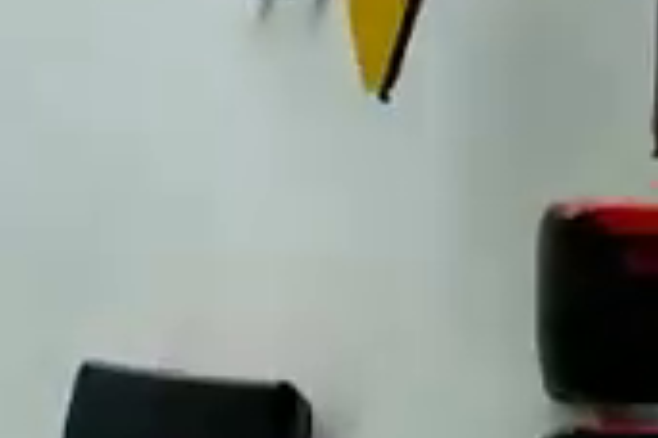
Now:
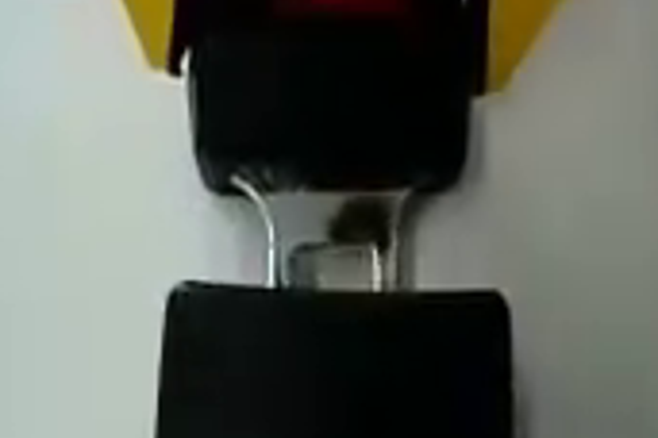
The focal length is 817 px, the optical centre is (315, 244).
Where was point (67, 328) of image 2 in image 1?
[51, 350]
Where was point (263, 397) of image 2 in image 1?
[136, 397]
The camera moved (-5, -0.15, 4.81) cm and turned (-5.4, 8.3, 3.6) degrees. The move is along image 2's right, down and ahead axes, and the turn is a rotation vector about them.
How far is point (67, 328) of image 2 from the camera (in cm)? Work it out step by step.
Same point in image 1: (51, 350)
Lens distortion: too large to triangulate
Estimated depth ≈ 14.5 cm
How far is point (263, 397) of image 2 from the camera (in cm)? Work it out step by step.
Same point in image 1: (136, 397)
Lens distortion: small
With the camera's turn undone = (136, 397) rotated by (5.4, -8.3, -3.6) degrees = (19, 338)
Parallax in x = 19 - 263 = -244 px
Pixels from centre = 19 - 315 = -296 px
Depth = (focal length * move right - pixels from centre * move ahead) / parallax = (817 * (-5) - (-296) * 4.81) / (-244) = (-4085 - (-1423.76)) / (-244) = -2661.24 / (-244) = 10.9 cm
